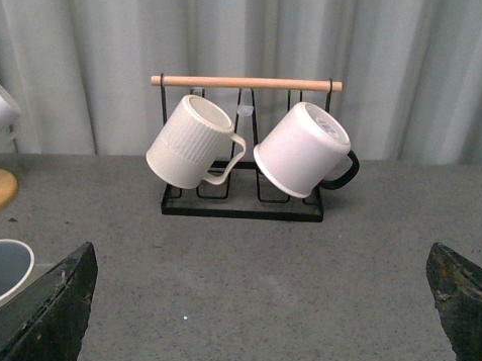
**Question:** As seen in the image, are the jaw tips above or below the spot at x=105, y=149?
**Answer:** below

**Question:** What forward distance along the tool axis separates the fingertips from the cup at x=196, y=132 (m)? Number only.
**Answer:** 0.356

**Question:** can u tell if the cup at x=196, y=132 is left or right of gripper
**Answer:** left

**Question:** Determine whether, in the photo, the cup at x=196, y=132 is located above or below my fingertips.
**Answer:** above

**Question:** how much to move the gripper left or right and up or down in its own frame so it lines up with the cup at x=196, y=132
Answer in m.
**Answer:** 0.038 to the left; 0.140 down

